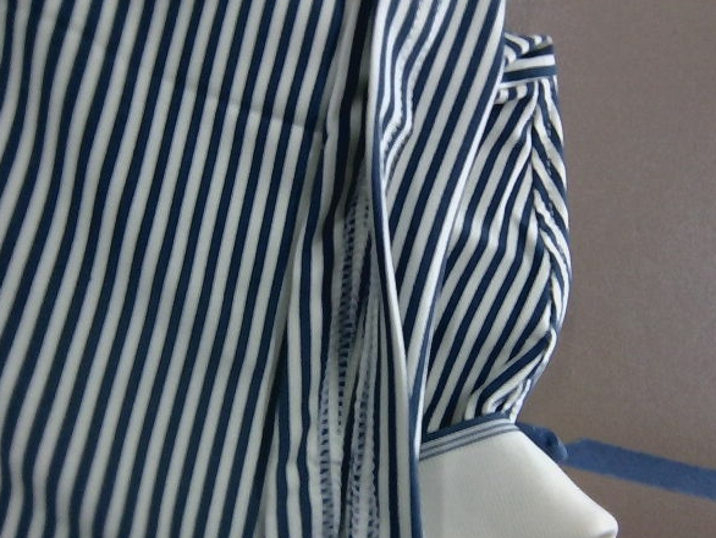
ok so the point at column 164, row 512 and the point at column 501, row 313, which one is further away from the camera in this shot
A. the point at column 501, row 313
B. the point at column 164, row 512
A. the point at column 501, row 313

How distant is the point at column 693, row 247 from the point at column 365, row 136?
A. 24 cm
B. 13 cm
B. 13 cm

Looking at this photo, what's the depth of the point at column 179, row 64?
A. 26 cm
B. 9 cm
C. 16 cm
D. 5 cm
C. 16 cm

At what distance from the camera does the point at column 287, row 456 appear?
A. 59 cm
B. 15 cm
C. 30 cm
B. 15 cm

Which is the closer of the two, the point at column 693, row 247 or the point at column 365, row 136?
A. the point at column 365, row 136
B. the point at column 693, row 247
A. the point at column 365, row 136

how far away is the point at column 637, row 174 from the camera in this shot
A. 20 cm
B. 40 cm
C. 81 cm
A. 20 cm

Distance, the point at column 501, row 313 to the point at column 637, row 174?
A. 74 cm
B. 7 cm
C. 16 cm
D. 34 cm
B. 7 cm

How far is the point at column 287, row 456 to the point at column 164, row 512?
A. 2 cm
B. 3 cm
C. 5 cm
B. 3 cm

